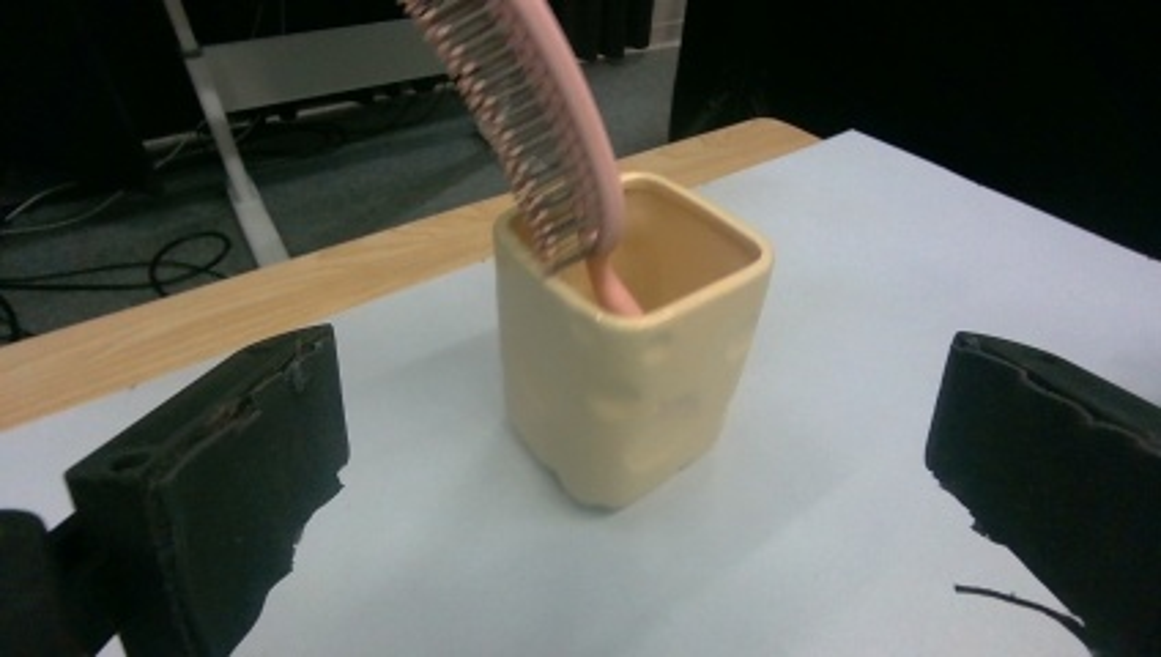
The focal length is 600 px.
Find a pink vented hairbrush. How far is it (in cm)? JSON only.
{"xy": [496, 42], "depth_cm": 14.7}
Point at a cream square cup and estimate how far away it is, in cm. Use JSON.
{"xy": [617, 381], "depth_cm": 19.4}
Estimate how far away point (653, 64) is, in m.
2.476
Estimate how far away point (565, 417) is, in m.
0.224
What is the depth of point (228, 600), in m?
0.062
